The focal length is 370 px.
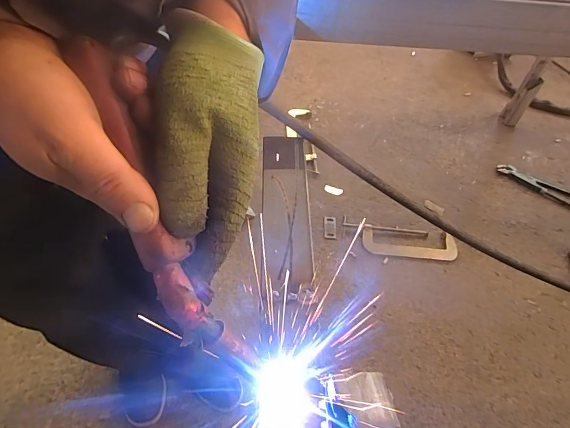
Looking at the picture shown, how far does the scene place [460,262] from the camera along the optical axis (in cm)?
130.8

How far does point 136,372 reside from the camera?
92.6 centimetres

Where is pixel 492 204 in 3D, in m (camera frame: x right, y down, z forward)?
(0.830, -0.037, 1.487)

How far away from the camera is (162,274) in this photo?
209mm

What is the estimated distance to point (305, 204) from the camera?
1.257 feet

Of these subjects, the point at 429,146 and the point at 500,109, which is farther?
the point at 500,109

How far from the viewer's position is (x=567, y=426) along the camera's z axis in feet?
3.34

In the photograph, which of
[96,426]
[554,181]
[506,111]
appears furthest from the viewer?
[506,111]

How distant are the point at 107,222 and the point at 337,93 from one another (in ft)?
5.33

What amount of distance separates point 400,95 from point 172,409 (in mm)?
1723

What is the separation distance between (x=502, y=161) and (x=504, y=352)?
0.91 metres

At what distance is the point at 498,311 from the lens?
47.30 inches

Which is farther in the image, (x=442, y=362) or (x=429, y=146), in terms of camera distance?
(x=429, y=146)

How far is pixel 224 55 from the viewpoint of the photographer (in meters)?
0.22

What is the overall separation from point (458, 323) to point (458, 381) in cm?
17.4

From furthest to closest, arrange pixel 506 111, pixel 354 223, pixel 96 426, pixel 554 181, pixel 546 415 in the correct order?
pixel 506 111 > pixel 554 181 > pixel 354 223 > pixel 546 415 > pixel 96 426

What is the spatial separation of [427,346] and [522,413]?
288mm

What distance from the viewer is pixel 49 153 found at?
0.18m

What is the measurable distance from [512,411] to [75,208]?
118.4cm

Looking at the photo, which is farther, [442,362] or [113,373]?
[442,362]

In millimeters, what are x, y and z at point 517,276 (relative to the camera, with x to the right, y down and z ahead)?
(799, 213, 1277)

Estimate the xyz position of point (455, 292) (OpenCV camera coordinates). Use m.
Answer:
(0.569, 0.261, 1.244)

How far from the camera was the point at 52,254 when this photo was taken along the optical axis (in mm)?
457
